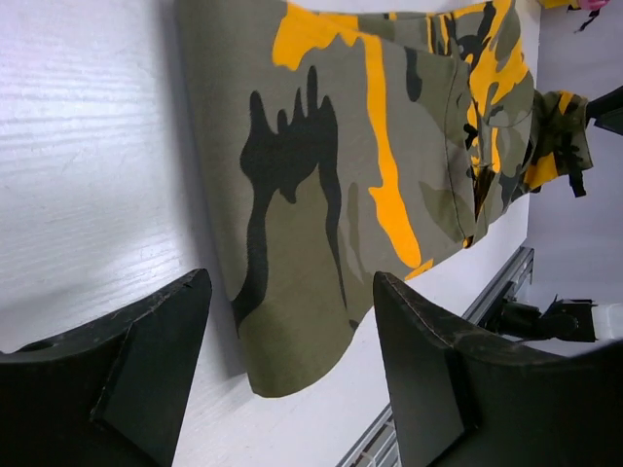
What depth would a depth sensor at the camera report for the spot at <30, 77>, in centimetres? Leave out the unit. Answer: 13.2
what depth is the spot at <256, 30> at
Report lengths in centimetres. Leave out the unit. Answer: 17.6
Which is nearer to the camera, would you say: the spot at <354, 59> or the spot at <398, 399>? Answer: spot at <398, 399>
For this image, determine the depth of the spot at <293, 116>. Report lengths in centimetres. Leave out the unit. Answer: 20.9
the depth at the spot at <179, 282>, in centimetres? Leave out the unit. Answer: 12.7
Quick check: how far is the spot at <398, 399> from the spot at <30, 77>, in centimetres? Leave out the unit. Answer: 16.2
